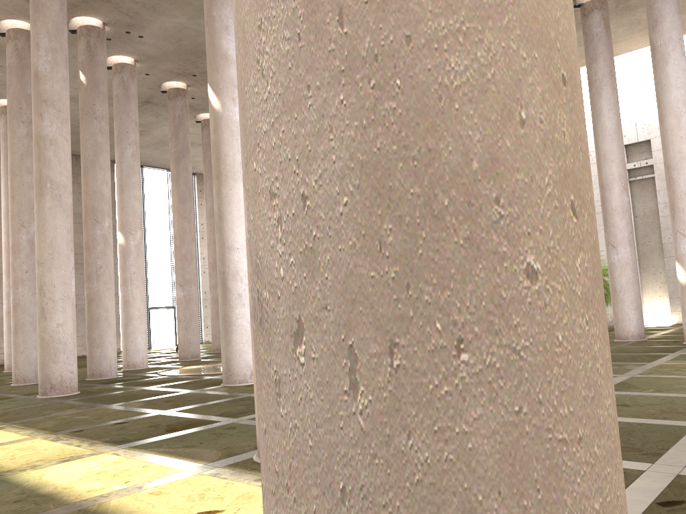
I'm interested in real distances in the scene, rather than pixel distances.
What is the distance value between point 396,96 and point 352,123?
0.30ft

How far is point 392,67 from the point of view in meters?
1.06

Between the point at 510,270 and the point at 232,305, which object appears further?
the point at 232,305

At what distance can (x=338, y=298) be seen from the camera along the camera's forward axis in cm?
107

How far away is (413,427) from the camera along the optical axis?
3.30 ft

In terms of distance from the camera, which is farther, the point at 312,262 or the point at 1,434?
the point at 1,434

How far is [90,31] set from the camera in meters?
17.4

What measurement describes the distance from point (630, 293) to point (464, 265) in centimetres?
1809

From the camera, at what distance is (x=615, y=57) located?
24.7 metres

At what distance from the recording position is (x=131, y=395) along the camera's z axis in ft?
40.6

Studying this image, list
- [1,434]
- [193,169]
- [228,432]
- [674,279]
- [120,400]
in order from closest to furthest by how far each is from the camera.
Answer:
[228,432] → [1,434] → [120,400] → [674,279] → [193,169]

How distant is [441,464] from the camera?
3.26 feet

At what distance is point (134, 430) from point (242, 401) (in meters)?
2.39

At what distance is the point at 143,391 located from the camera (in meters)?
12.8

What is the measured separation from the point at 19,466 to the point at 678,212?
50.4 ft

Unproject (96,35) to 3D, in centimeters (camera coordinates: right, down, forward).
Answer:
(-727, -652, 1749)

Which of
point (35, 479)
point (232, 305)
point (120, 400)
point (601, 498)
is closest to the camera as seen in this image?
point (601, 498)

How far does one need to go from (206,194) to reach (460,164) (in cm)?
2595

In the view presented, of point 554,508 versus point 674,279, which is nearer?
point 554,508

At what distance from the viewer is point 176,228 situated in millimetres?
22139

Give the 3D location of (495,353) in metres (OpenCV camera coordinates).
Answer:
(0.26, 0.17, 1.02)

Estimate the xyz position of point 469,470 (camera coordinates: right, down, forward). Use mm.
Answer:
(211, 357, 992)

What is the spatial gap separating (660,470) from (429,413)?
4757 mm
